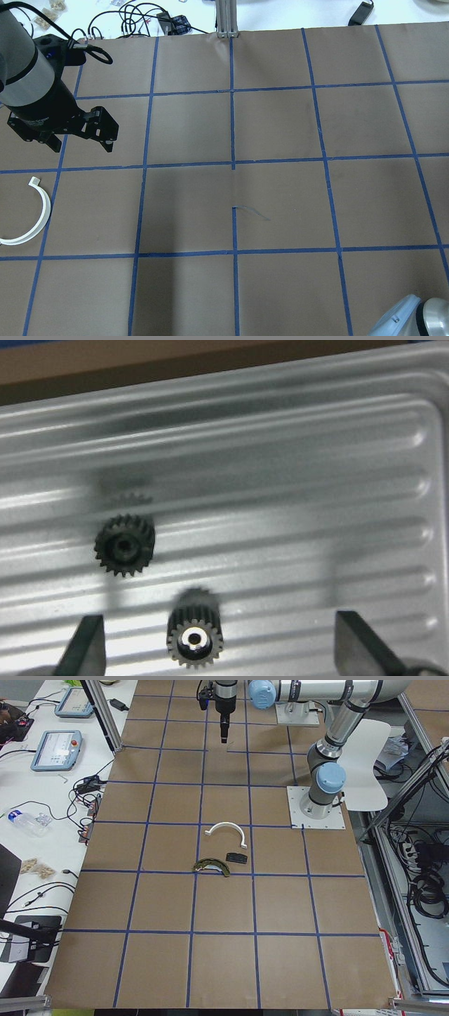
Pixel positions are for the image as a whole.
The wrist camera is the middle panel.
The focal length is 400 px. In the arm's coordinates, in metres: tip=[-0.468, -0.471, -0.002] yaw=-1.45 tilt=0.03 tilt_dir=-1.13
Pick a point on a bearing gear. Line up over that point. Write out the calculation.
Bearing gear: at (195, 640)
Going straight down, the gripper lands at: (217, 624)
Offset right in the image ~ -0.009 m
Offset up in the image ~ -0.001 m
Image right, in the arm's axes = (cos(yaw), sin(yaw)) = (cos(-1.45), sin(-1.45)) = (0.121, -0.993)
Image up, in the arm's axes = (-sin(yaw), cos(yaw)) = (0.993, 0.121)
Move = offset right * image right + offset up * image up = -0.009 * (0.121, -0.993) + (-0.001) * (0.993, 0.121) = (-0.002, 0.009) m
New position = tip + move = (-0.468, -0.471) + (-0.002, 0.009) = (-0.470, -0.462) m
Length of the move = sqrt((-0.002)**2 + 0.009**2) = 0.009 m
Lined up before the move (within 0.02 m)? 0.009 < 0.02, so yes
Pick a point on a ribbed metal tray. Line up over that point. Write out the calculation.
Ribbed metal tray: at (299, 445)
Going straight down, the gripper lands at: (217, 624)
Offset right in the image ~ 0.032 m
Offset up in the image ~ 0.071 m
Image right, in the arm's axes = (cos(yaw), sin(yaw)) = (cos(-1.45), sin(-1.45)) = (0.121, -0.993)
Image up, in the arm's axes = (-sin(yaw), cos(yaw)) = (0.993, 0.121)
Move = offset right * image right + offset up * image up = 0.032 * (0.121, -0.993) + 0.071 * (0.993, 0.121) = (0.074, -0.023) m
New position = tip + move = (-0.468, -0.471) + (0.074, -0.023) = (-0.394, -0.494) m
Length of the move = sqrt(0.074**2 + (-0.023)**2) = 0.077 m
Lined up before the move (within 0.02 m)? 0.077 >= 0.02, so no
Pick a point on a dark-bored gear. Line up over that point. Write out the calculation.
Dark-bored gear: at (124, 545)
Going straight down, the gripper lands at: (217, 624)
Offset right in the image ~ -0.034 m
Offset up in the image ~ 0.037 m
Image right, in the arm's axes = (cos(yaw), sin(yaw)) = (cos(-1.45), sin(-1.45)) = (0.121, -0.993)
Image up, in the arm's axes = (-sin(yaw), cos(yaw)) = (0.993, 0.121)
Move = offset right * image right + offset up * image up = -0.034 * (0.121, -0.993) + 0.037 * (0.993, 0.121) = (0.033, 0.038) m
New position = tip + move = (-0.468, -0.471) + (0.033, 0.038) = (-0.435, -0.433) m
Length of the move = sqrt(0.033**2 + 0.038**2) = 0.050 m
Lined up before the move (within 0.02 m)? 0.050 >= 0.02, so no
